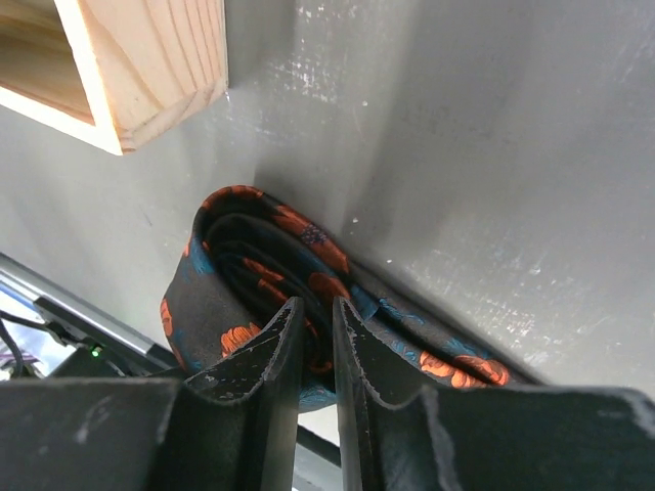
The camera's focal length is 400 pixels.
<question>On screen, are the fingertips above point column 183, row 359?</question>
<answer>yep</answer>
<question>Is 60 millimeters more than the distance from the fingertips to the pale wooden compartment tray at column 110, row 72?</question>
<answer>nope</answer>
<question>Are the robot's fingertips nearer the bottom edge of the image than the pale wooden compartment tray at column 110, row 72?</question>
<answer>yep</answer>
